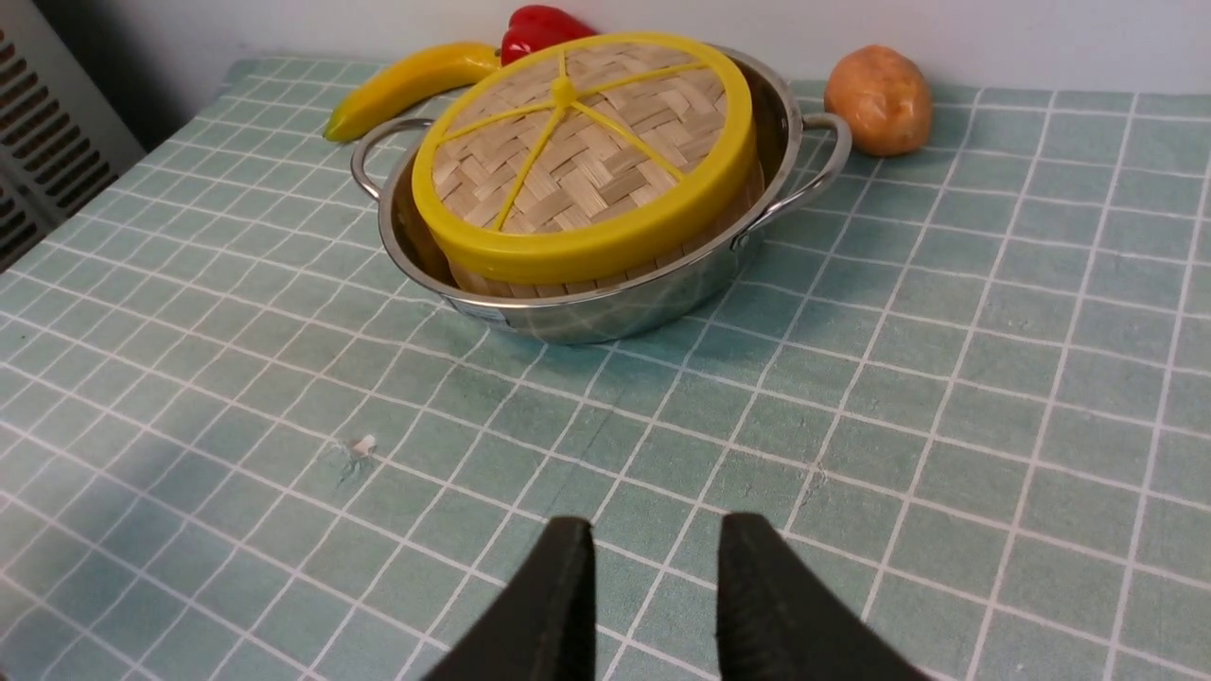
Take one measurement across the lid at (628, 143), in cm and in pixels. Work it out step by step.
Actual span ≈ 21.2 cm
Opposite edges: (425, 220), (750, 97)
Apparent span = √((750 - 425)² + (220 - 97)²) = 347 px
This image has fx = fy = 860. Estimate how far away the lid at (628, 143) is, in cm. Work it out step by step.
Distance from the camera = focal length × actual span / apparent span = 860 × 21.2 / 347 = 52.5 cm
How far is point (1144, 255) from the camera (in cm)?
47.4
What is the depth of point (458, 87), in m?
0.799
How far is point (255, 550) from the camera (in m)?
0.493
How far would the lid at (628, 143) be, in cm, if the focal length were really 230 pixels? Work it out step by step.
Distance from the camera = focal length × actual span / apparent span = 230 × 21.2 / 347 = 14.1 cm
